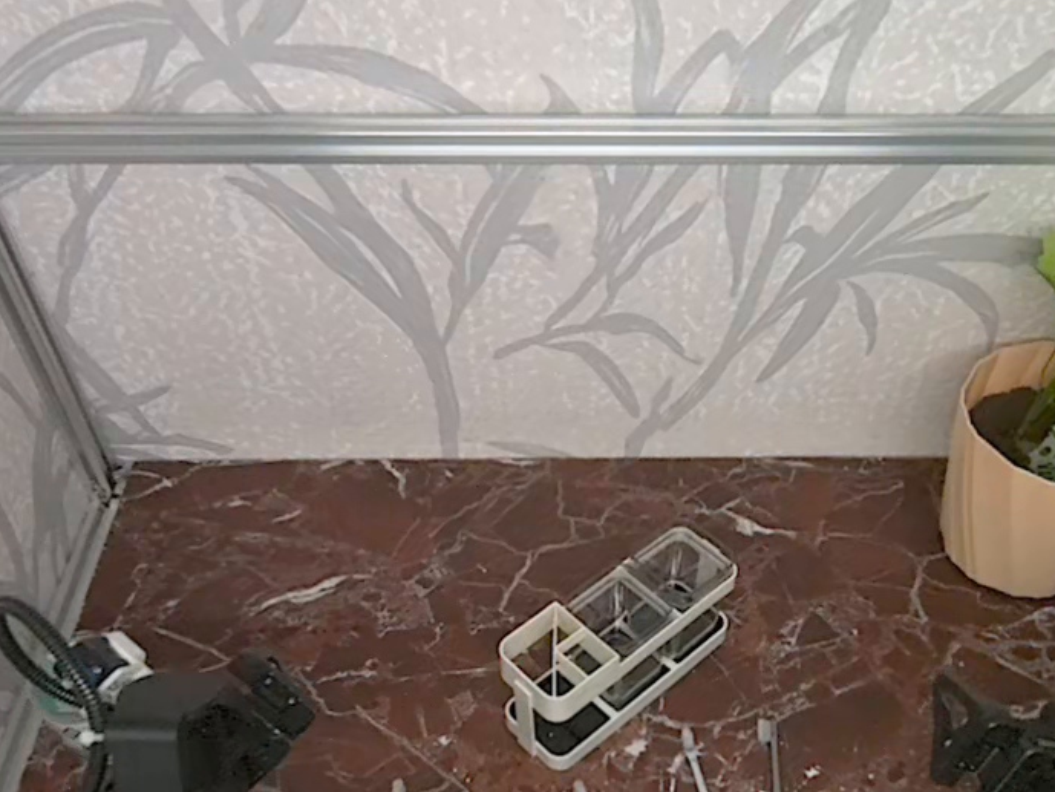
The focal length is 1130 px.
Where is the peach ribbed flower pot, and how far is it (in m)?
(1008, 521), 1.024 m
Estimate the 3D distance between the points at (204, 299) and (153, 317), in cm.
6.1
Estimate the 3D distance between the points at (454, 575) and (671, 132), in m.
0.47
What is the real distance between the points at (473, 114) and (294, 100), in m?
0.15
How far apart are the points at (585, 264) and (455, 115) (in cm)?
18.8
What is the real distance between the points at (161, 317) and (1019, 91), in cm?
82.4
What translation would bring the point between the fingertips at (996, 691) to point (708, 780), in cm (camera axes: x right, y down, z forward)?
-18.5, 9.9, 18.7
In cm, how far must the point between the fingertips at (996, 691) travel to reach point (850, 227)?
48.5
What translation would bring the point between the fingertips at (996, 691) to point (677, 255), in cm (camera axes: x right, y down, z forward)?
-20.5, -38.7, 27.9
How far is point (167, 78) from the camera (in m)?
0.94
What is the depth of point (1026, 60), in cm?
94.0
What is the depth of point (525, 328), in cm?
114.4
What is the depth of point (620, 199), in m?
1.03
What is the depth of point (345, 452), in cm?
126.0
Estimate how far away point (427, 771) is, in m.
0.99
